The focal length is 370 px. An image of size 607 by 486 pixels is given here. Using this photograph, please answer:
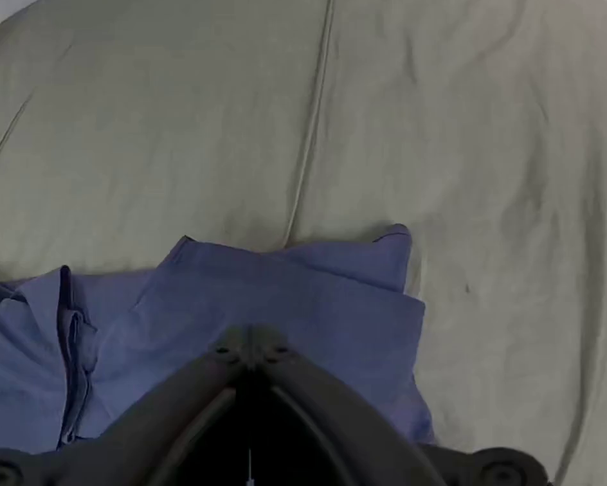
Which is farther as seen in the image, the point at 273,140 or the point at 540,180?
the point at 273,140

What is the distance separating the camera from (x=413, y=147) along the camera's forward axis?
0.292 m

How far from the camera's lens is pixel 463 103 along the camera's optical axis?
0.992 ft

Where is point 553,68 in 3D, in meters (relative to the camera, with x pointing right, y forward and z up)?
(0.272, 0.301, 0.165)

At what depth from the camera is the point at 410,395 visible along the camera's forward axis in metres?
0.214

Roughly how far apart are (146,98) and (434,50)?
1.097ft

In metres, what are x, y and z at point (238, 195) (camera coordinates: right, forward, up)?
(-0.054, 0.302, 0.039)

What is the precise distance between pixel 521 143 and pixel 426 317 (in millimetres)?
172

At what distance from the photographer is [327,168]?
0.297 m

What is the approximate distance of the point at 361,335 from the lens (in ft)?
0.740

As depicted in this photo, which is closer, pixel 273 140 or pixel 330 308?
pixel 330 308

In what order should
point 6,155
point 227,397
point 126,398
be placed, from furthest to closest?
point 6,155
point 126,398
point 227,397

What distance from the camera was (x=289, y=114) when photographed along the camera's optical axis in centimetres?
33.0

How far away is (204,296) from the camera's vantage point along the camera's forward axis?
24.7cm

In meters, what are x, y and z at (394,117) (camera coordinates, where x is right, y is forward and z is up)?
(0.084, 0.308, 0.109)

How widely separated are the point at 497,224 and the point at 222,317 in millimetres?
209

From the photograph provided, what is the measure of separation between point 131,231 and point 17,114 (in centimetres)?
39.2

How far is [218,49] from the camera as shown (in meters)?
0.396

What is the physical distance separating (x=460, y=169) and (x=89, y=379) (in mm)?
339

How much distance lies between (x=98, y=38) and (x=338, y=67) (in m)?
0.449

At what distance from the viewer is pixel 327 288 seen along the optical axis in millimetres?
238

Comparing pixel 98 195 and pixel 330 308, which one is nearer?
pixel 330 308

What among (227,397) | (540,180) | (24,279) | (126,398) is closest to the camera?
(227,397)
